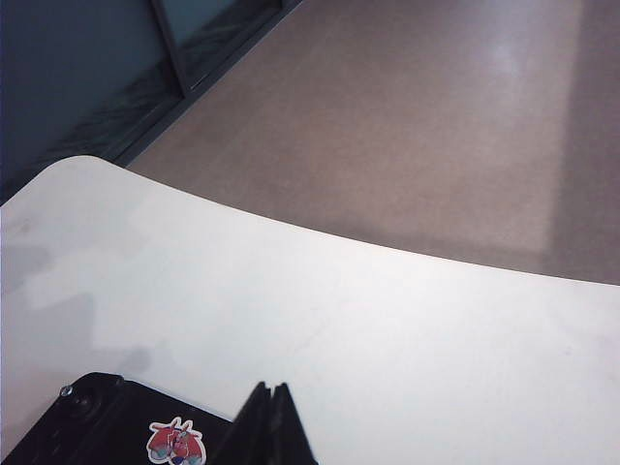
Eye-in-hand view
**Is it the point at (x=572, y=423) or the point at (x=78, y=199) that's closer to the camera?**
The point at (x=572, y=423).

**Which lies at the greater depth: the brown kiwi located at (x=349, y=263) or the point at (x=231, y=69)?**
This photo doesn't show any brown kiwi.

